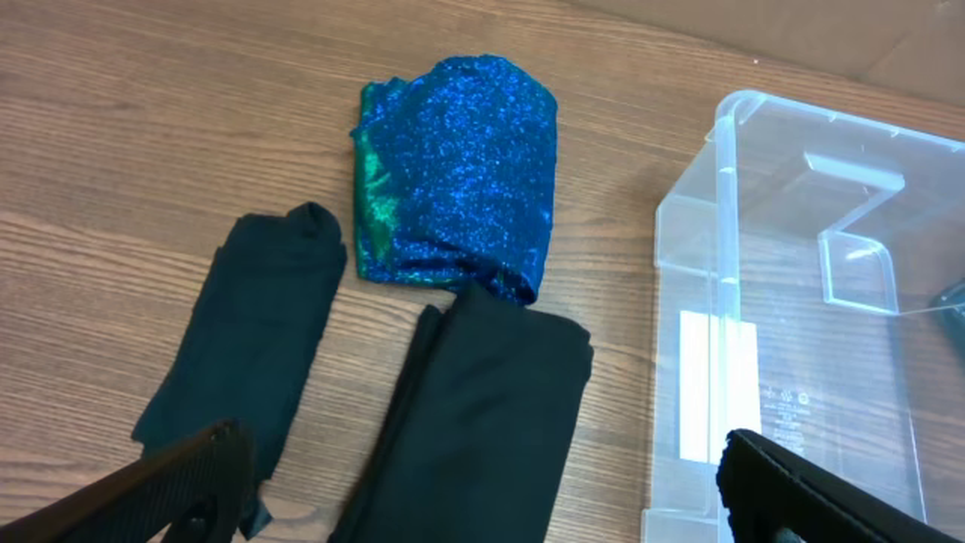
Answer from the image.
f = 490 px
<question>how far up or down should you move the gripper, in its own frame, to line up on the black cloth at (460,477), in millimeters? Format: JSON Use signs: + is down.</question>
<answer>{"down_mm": 188}</answer>
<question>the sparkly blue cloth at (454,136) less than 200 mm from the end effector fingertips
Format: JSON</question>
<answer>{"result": false}</answer>
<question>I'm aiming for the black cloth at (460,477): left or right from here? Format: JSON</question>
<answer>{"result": "left"}</answer>
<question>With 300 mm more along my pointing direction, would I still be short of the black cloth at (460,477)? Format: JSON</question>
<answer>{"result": false}</answer>
